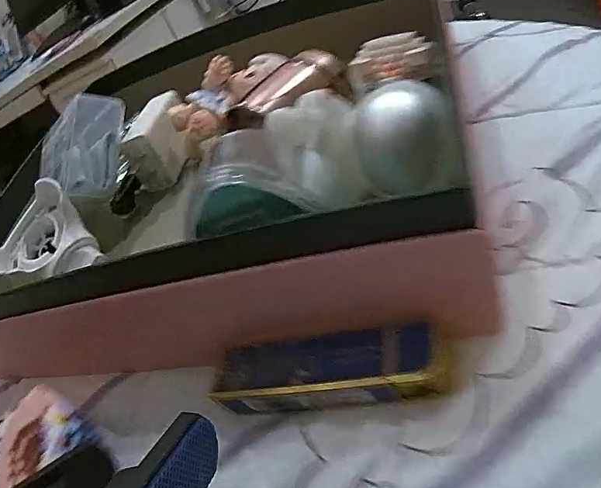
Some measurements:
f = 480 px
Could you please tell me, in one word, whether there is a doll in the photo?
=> Yes.
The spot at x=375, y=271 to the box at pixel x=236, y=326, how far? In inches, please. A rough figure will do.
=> Estimated: 2 in.
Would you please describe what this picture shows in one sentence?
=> A slightly blurry view shows an open box holding a doll, a clear plastic container and other assorted items, with a small blue and yellow box in front of it on a patterned white cloth.
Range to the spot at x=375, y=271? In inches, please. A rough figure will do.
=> Approximately 5 in.
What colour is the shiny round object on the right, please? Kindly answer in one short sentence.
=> The shiny round object is silver.
